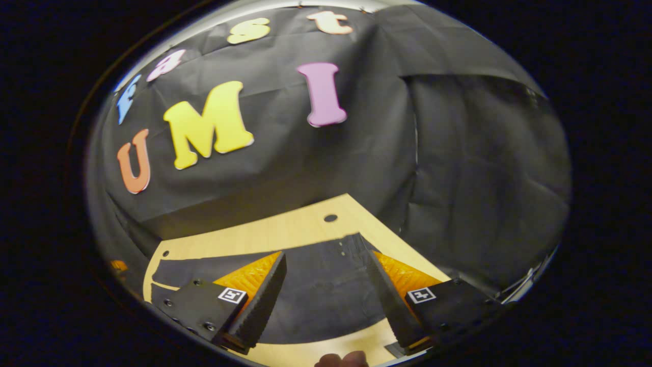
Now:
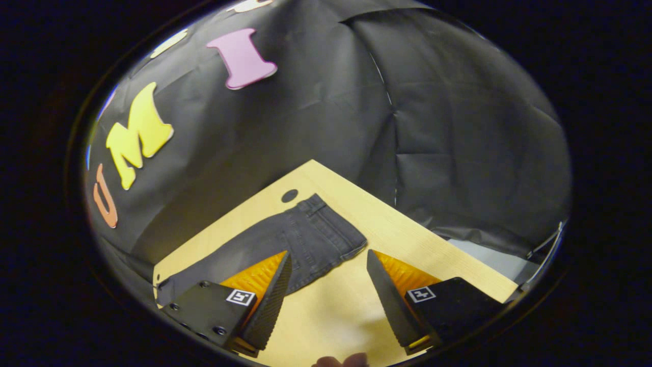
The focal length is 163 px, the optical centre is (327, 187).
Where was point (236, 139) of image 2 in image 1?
[302, 166]
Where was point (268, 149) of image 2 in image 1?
[321, 179]
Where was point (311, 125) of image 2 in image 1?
[356, 168]
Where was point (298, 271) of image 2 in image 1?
[340, 265]
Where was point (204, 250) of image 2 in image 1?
[246, 242]
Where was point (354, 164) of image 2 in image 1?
[377, 205]
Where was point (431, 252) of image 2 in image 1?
[414, 265]
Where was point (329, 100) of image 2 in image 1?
[374, 153]
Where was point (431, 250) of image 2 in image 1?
[414, 264]
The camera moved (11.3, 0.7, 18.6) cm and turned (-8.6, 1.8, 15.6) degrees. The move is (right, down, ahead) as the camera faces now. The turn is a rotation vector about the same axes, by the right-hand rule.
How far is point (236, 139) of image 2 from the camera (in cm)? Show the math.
Same point in image 1: (302, 166)
Lens distortion: too large to triangulate
Depth by eye ≈ 39.9 cm
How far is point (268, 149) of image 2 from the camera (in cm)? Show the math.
Same point in image 1: (321, 179)
Lens distortion: too large to triangulate
Depth by eye ≈ 46.9 cm
